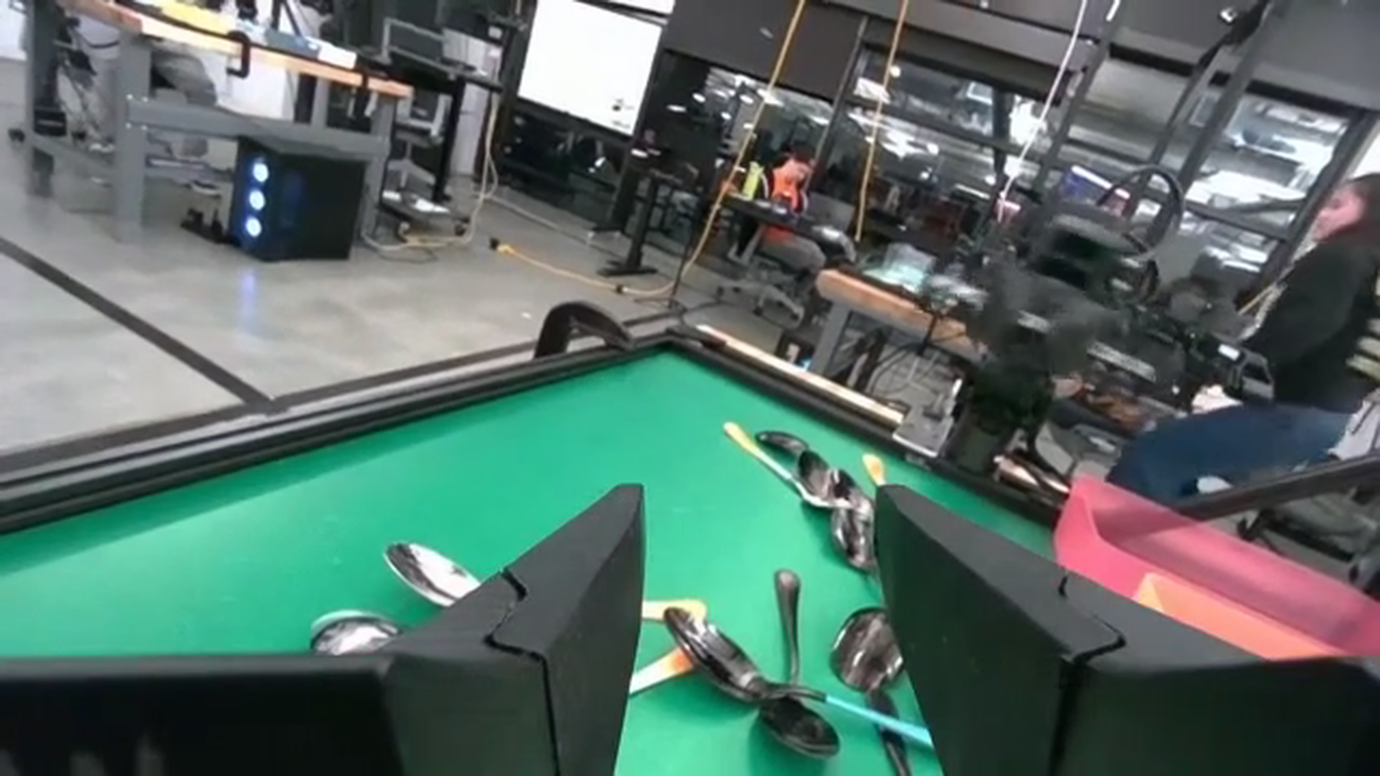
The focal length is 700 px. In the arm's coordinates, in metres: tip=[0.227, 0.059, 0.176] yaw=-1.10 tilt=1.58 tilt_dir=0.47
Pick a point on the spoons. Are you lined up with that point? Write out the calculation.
Spoons: at (755, 680)
Going straight down, the gripper lands: below the picture
Gap right in the picture ≈ 0.077 m
Gap up in the picture ≈ 0.172 m
Picture right, in the arm's axes = (cos(yaw), sin(yaw)) = (cos(-1.10), sin(-1.10)) = (0.454, -0.891)
Picture up, in the arm's axes = (-sin(yaw), cos(yaw)) = (0.891, 0.454)
Move = gap right × picture right + gap up × picture up = 0.077 × (0.454, -0.891) + 0.172 × (0.891, 0.454) = (0.188, 0.009) m
Target = tip + move = (0.227, 0.059) + (0.188, 0.009) = (0.415, 0.068) m
Length of the move = √(0.188² + 0.009²) = 0.188 m
Lined up (within 0.02 m)? 0.188 ≥ 0.02, so no
